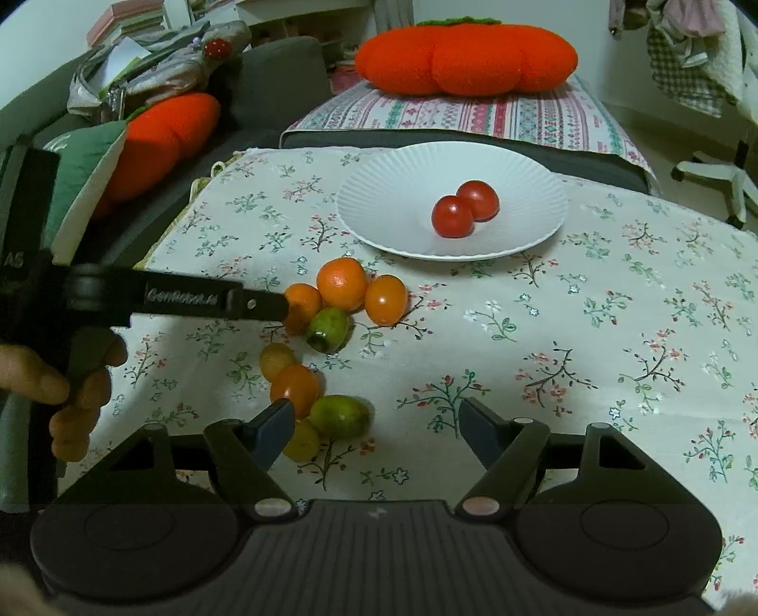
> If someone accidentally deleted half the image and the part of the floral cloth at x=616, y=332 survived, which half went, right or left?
Left.
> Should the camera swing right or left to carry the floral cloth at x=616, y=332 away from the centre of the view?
Left.
